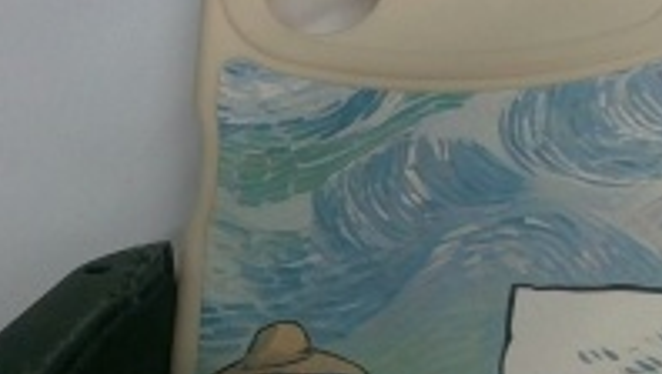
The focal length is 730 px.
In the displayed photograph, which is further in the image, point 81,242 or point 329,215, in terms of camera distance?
point 81,242

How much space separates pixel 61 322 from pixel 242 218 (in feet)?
0.103

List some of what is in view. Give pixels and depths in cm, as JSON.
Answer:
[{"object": "case", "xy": [479, 302], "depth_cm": 9.1}]

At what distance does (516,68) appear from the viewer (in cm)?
10.6

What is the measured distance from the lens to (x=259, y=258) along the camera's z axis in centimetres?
9.8

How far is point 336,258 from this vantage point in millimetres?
96

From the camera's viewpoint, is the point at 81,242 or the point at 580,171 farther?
the point at 81,242

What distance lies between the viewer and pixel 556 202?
96 millimetres

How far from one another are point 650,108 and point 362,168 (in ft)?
0.138

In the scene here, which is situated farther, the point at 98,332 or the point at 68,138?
the point at 68,138

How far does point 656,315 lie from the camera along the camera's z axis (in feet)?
0.287

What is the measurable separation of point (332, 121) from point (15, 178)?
56 mm

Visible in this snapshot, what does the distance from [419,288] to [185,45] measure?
66 mm

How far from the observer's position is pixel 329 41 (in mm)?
112

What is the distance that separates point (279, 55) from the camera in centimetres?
11.2

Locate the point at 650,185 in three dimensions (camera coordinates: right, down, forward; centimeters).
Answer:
(4.4, 0.0, 9.5)

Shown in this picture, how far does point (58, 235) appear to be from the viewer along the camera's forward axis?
0.120m

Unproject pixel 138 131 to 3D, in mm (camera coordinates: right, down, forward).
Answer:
(-31, -9, 126)
